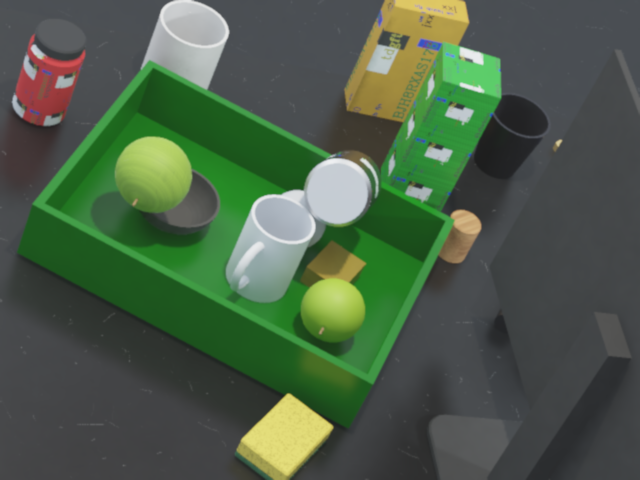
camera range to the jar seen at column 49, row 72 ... 6.8 feet.
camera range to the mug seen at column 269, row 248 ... 6.6 feet.
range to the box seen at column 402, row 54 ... 7.5 feet.
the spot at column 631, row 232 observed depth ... 5.9 feet.
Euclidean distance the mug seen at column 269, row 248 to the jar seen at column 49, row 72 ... 1.1 feet.
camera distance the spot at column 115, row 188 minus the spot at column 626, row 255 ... 1.0 feet.
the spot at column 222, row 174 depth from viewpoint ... 7.2 feet.
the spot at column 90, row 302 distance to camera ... 6.5 feet.
